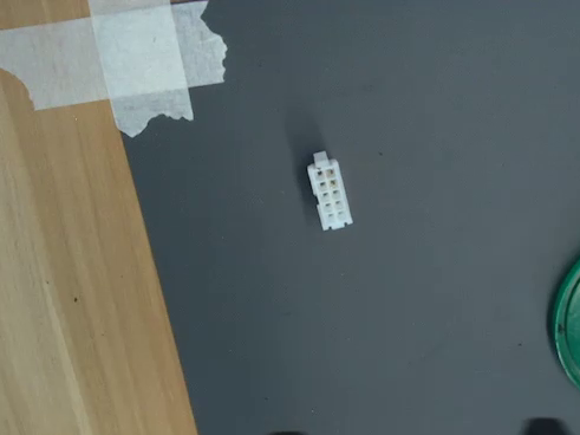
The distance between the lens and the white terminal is 0.27 m.
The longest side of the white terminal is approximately 0.03 m.
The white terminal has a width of 0.01 m.
